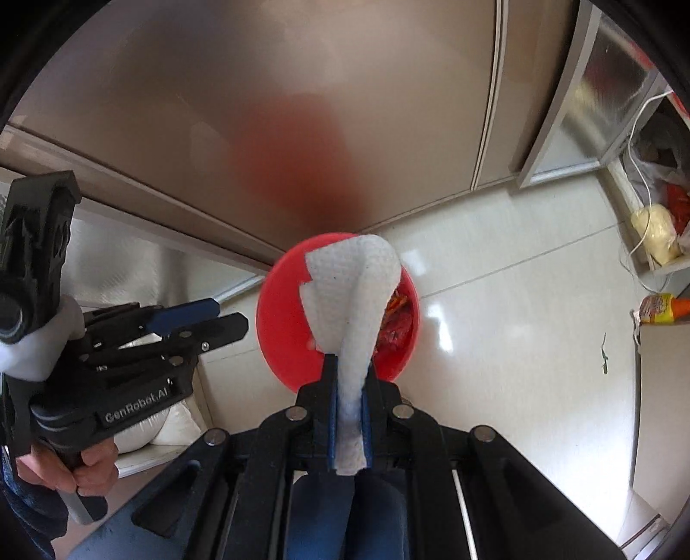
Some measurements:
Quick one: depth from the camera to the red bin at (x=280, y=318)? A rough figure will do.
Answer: Roughly 0.37 m
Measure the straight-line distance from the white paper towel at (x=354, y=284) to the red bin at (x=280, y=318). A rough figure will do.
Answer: Roughly 0.28 m
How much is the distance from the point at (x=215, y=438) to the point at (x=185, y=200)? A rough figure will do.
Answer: Roughly 0.28 m
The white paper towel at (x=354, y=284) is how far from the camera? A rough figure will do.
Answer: Roughly 0.11 m
